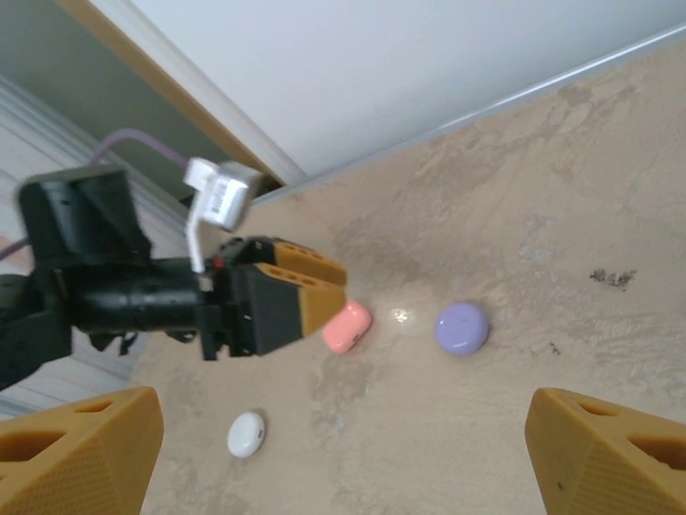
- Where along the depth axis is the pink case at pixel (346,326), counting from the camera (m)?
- 0.472 metres.
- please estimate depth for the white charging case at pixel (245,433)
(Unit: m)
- 0.480 metres from the camera.
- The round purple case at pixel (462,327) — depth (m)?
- Depth: 0.379 metres.
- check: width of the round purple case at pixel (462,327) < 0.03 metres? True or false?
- False
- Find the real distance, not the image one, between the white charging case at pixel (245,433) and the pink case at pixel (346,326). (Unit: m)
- Around 0.169 metres.
